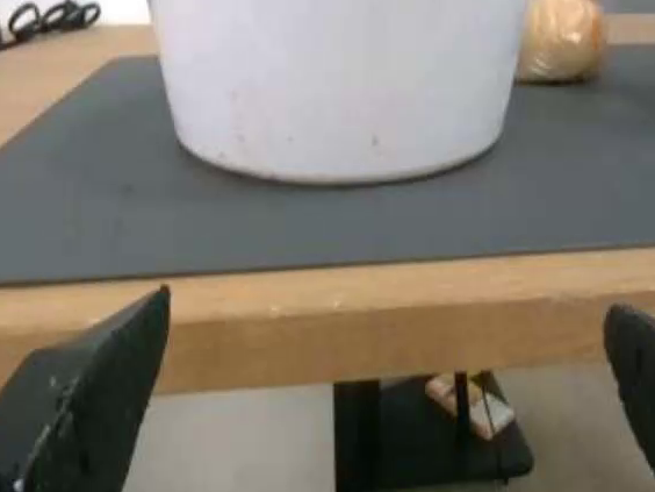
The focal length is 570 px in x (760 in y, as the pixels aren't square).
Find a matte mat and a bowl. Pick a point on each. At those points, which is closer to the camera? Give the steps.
Matte mat: pixel (598, 183), depth ≈ 28.4 cm
Bowl: pixel (342, 30), depth ≈ 23.3 cm
Comparison: 23.3 < 28.4
Closer: bowl
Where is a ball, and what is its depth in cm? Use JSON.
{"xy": [563, 27], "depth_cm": 41.4}
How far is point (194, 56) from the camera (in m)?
0.257
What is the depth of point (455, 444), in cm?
125.2
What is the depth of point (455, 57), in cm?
25.7
